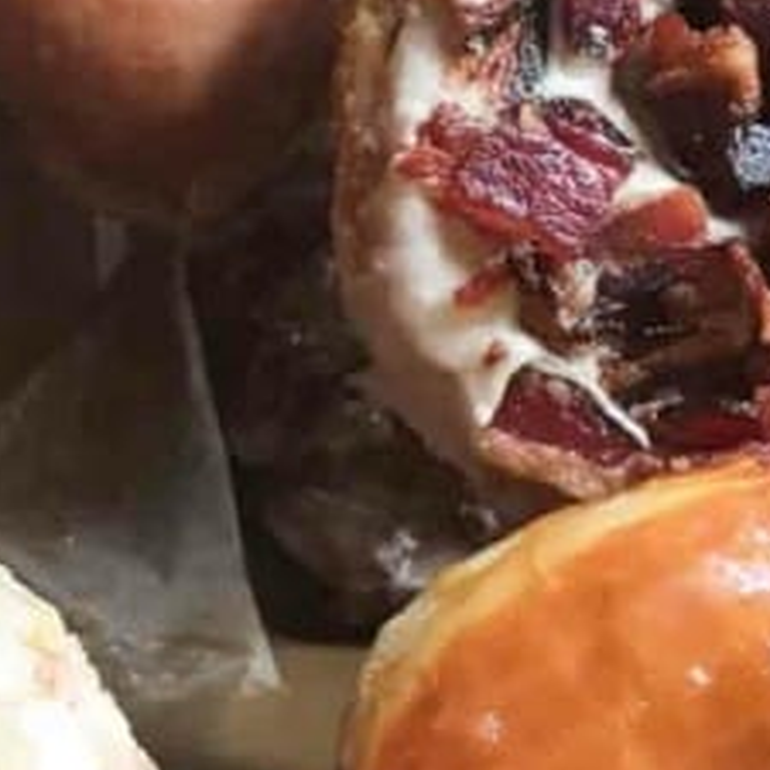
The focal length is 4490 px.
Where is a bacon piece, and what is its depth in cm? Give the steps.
Location: (525, 172)
Edges: (402, 162), (624, 179)
Apparent size = sqrt((624 - 402)^2 + (179 - 162)^2) = 223 px
Actual size ≈ 2.3 cm
Depth = focal length * actual size / apparent size = 4490 * 2.3 / 223 = 46.3 cm
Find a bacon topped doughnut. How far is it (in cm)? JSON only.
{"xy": [686, 124], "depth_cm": 46.3}
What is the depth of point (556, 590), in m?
0.445
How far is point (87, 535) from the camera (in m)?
0.520
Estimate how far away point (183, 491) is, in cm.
52.2
